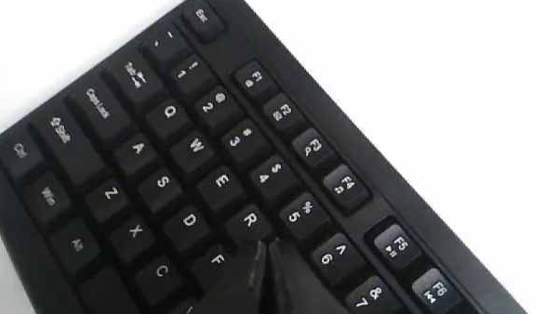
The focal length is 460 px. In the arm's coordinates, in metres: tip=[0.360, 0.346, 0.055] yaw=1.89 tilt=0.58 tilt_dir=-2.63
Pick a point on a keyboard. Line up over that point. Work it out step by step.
Keyboard: pixel (198, 145)
Where the gripper would land: (277, 289)
Gap right in the image ≈ -0.032 m
Gap up in the image ≈ 0.056 m
Image right, in the arm's axes = (cos(yaw), sin(yaw)) = (cos(1.89), sin(1.89)) = (-0.314, 0.949)
Image up, in the arm's axes = (-sin(yaw), cos(yaw)) = (-0.949, -0.314)
Move = gap right × image right + gap up × image up = -0.032 × (-0.314, 0.949) + 0.056 × (-0.949, -0.314) = (-0.043, -0.048) m
Goal = tip + move = (0.360, 0.346) + (-0.043, -0.048) = (0.317, 0.298) m
Length of the move = √((-0.043)² + (-0.048)²) = 0.064 m
Lined up already (within 0.02 m)? 0.064 ≥ 0.02, so no
